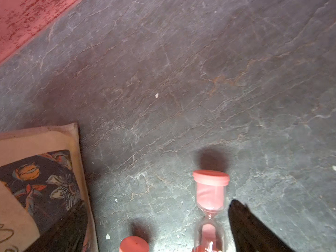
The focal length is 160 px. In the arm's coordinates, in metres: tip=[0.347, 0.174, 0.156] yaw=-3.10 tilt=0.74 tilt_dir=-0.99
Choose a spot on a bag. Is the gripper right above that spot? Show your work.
Bag: pixel (41, 181)
Going straight down, the gripper lands at: (194, 180)
Offset right in the picture: about -0.200 m
Offset up in the picture: about -0.008 m
Picture right, in the arm's axes = (cos(yaw), sin(yaw)) = (cos(-3.10), sin(-3.10)) = (-0.999, -0.042)
Picture up, in the arm's axes = (-sin(yaw), cos(yaw)) = (0.042, -0.999)
Move = offset right * picture right + offset up * picture up = -0.200 * (-0.999, -0.042) + (-0.008) * (0.042, -0.999) = (0.199, 0.016) m
Target = tip + move = (0.347, 0.174) + (0.199, 0.016) = (0.546, 0.190) m
Length of the move = sqrt(0.199^2 + 0.016^2) = 0.200 m
Lined up (within 0.02 m)? 0.200 >= 0.02, so no
